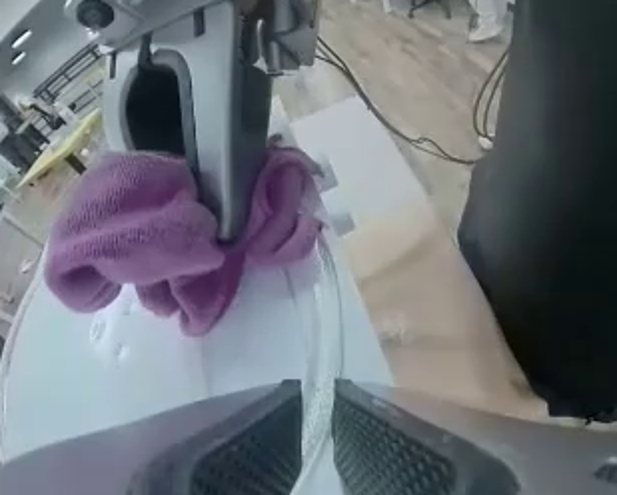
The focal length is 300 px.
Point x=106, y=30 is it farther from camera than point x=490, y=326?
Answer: no
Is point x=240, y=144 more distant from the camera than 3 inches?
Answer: yes
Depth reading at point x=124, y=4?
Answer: approximately 3.7 inches
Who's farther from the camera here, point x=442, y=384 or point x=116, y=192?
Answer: point x=442, y=384
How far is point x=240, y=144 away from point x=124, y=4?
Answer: approximately 3.3 inches
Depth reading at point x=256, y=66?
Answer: approximately 4.5 inches
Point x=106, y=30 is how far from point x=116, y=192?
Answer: approximately 3.7 inches
